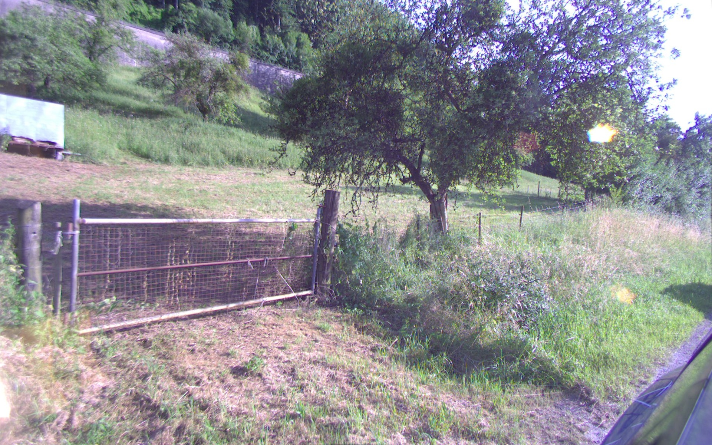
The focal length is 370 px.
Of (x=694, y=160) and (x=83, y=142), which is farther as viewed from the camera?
(x=694, y=160)

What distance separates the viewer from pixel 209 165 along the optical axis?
23.9m

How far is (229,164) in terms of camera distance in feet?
82.4

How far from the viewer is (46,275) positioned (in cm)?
536

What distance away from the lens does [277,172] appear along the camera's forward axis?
24.8 meters

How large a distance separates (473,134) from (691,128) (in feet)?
119

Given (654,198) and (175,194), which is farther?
(654,198)

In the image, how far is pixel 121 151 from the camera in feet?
73.0

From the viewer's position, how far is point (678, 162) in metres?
26.3

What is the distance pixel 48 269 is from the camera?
219 inches

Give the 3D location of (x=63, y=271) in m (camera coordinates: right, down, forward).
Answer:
(-4.39, 0.78, 5.61)

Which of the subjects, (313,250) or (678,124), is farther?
(678,124)

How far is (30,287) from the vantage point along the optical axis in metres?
4.94

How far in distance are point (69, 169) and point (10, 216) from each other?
8.55 m

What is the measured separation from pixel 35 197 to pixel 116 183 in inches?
173

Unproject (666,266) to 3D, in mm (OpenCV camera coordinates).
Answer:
(8199, 1196, 9565)

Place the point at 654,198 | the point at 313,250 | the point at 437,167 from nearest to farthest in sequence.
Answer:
the point at 313,250 < the point at 437,167 < the point at 654,198

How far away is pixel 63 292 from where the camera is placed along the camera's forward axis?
4900mm

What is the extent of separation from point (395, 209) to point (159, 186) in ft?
33.9

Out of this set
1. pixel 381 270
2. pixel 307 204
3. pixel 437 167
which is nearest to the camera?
pixel 381 270

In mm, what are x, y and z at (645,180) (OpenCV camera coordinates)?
(17452, -2141, 21824)

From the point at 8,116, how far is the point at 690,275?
82.9ft

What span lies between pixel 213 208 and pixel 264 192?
4.94m
